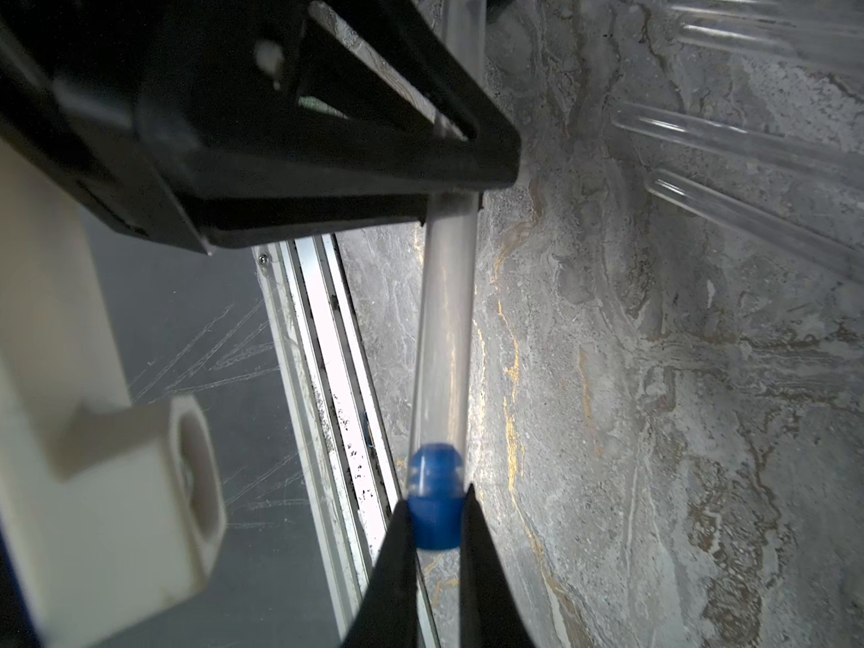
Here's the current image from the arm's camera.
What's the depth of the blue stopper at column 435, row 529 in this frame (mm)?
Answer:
86 mm
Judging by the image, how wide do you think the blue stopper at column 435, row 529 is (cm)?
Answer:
1.4 cm
